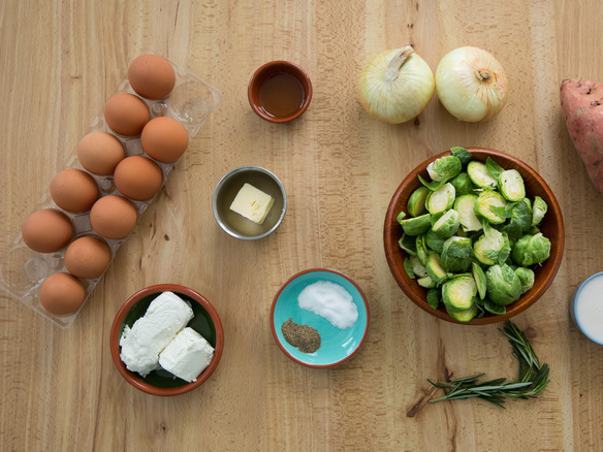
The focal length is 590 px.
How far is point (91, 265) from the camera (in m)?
0.592
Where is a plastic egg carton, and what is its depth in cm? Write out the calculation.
Location: (40, 266)
Edge pixels: (13, 297), (199, 78)
Size in the image = √((199 − 13)² + (297 − 78)²) = 287 px
Actual size ≈ 30.6 cm
Depth = focal length × actual size / size in the image = 590 × 30.6 / 287 = 62.9 cm
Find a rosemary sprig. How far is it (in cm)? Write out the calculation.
Location: (501, 385)
Edge pixels: (430, 402), (539, 361)
Size in the image = √((539 − 430)² + (402 − 361)²) = 116 px
Actual size ≈ 12.1 cm
Depth = focal length × actual size / size in the image = 590 × 12.1 / 116 = 61.5 cm
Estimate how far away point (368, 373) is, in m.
0.620
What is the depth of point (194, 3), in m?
0.635
